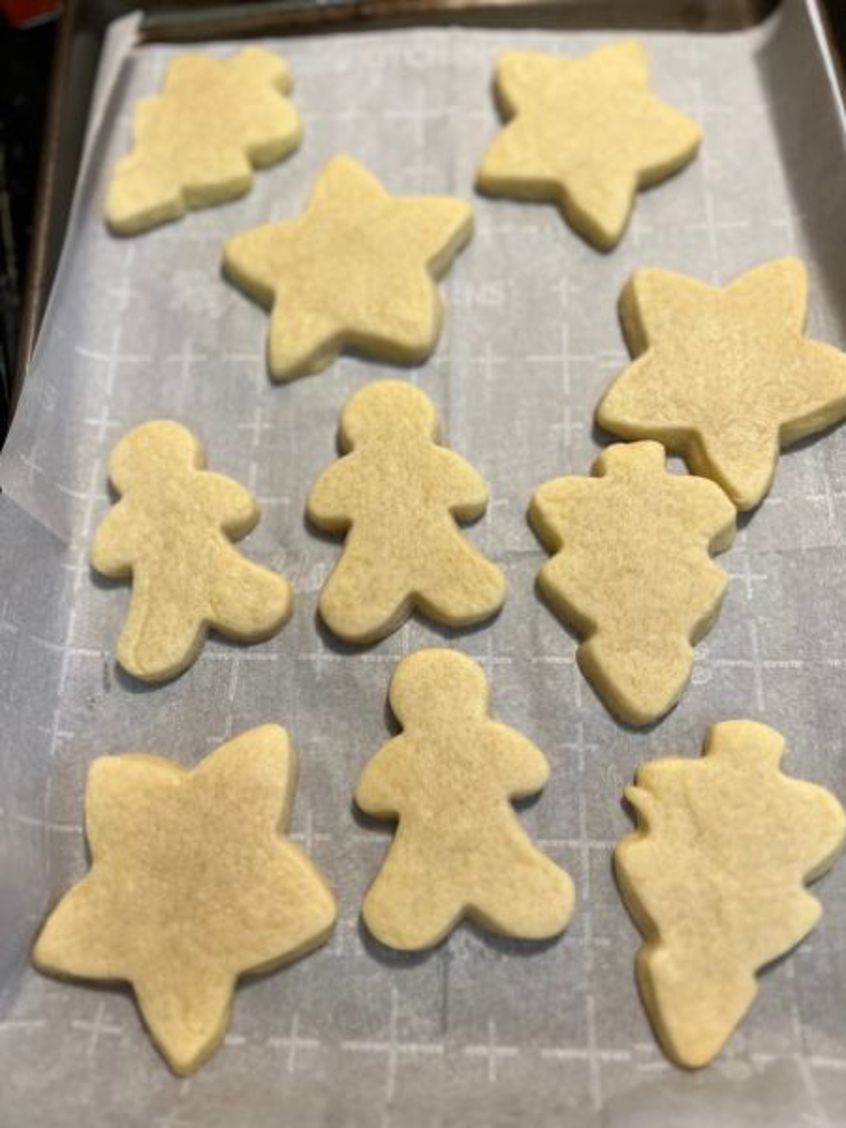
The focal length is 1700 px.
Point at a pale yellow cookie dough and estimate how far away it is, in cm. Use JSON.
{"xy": [190, 886], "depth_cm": 44.0}
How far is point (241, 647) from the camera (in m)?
0.479
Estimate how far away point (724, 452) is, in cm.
48.6
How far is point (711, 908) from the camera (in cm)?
43.0
